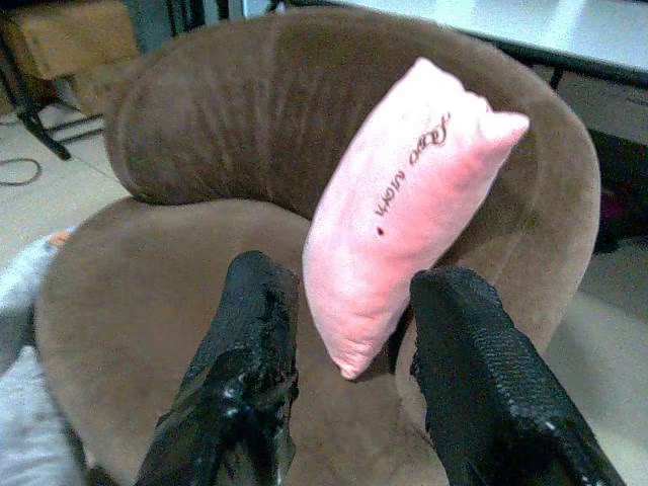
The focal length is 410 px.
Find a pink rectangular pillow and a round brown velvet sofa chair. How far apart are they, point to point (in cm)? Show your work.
Pink rectangular pillow: at (405, 213), depth ≈ 44.1 cm
Round brown velvet sofa chair: at (203, 253), depth ≈ 71.6 cm
Offset across the image ≈ 30.4 cm
Depth offset = 71.6 - 44.1 = 27.5 cm
Distance = sqrt(offset across the image^2 + depth offset^2) = sqrt(30.4^2 + 27.5^2) = 41.0 cm
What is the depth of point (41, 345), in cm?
59.9
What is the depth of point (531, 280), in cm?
41.5
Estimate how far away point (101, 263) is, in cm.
68.3
